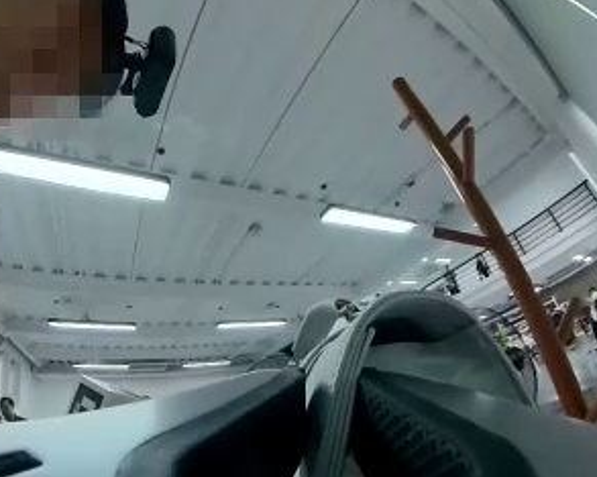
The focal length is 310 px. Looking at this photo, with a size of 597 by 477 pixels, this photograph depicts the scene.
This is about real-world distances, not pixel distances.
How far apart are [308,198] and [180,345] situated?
12.443 feet

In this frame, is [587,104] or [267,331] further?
[267,331]

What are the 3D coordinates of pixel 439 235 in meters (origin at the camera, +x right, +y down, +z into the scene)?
(0.215, -0.003, 0.442)

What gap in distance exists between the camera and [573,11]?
58.2cm

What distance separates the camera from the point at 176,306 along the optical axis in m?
4.281

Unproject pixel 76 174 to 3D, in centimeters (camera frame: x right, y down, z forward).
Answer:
(-129.2, -35.4, 157.5)

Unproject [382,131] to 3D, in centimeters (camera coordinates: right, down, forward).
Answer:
(66.1, -85.5, 230.7)

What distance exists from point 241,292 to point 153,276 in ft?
3.903

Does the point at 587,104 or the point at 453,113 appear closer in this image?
the point at 587,104

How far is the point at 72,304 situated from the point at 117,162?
279.0 cm

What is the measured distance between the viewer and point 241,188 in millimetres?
2575

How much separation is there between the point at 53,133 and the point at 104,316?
3320 millimetres

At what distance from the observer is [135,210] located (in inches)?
99.41

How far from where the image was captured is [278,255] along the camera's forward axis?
12.150 feet

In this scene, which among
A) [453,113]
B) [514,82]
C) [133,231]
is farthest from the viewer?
[133,231]

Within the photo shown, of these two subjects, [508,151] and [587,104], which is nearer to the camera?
[587,104]

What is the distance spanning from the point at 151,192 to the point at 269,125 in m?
0.909

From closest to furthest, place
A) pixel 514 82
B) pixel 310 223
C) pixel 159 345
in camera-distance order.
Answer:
pixel 514 82 → pixel 310 223 → pixel 159 345

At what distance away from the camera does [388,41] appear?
164.7 cm

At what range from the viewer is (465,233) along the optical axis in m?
0.430

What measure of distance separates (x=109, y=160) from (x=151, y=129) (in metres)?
0.442

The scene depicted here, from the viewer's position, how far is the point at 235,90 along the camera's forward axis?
1784 mm

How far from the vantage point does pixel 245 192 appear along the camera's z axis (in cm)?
258.5
